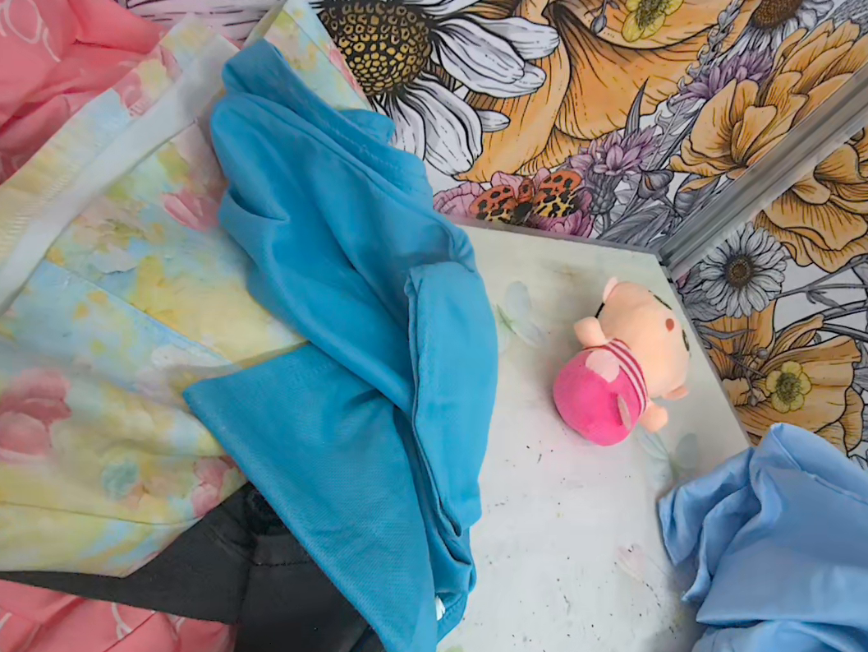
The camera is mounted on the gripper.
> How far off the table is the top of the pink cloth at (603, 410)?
70 mm
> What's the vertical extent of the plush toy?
89 mm
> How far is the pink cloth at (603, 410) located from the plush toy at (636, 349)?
78 mm
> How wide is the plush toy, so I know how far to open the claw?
116 mm
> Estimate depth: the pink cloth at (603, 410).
505 mm
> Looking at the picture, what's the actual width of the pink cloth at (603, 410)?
87 mm
